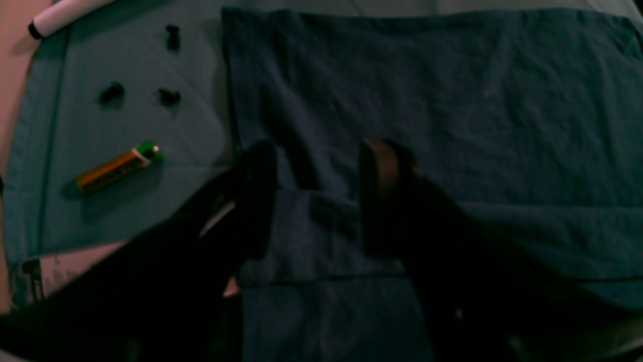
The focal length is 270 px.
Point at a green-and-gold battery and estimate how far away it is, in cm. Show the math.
Position in the image: (143, 155)
Endpoints: (79, 187), (159, 148)
Apparent size = sqrt((159 - 79)^2 + (187 - 148)^2) = 89 px
Actual size ≈ 5.4 cm
Distance = focal length * actual size / apparent size = 270 * 5.4 / 89 = 16.4 cm
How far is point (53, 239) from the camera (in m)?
0.174
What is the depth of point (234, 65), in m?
0.197
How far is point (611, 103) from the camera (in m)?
0.209
